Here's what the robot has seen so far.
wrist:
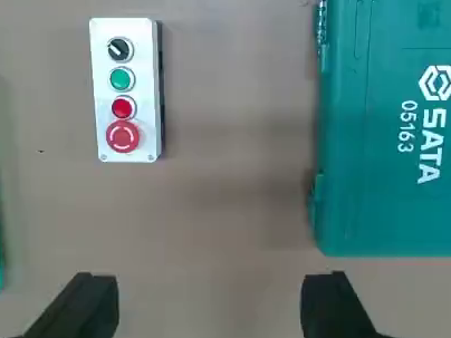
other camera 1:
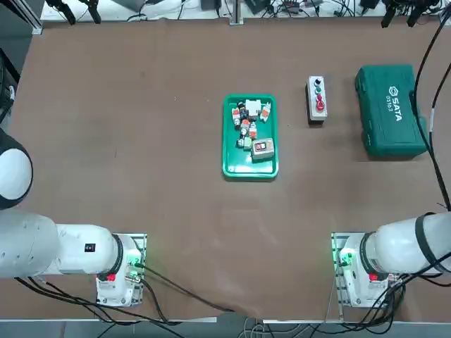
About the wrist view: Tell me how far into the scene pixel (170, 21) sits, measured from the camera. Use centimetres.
54.0 centimetres.
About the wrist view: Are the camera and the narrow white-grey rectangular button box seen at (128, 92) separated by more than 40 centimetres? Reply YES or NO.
YES.
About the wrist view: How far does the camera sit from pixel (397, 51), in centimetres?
47.3 centimetres.
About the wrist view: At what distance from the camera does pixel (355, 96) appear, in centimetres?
49.1 centimetres.
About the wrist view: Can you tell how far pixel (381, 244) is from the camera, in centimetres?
54.0 centimetres.
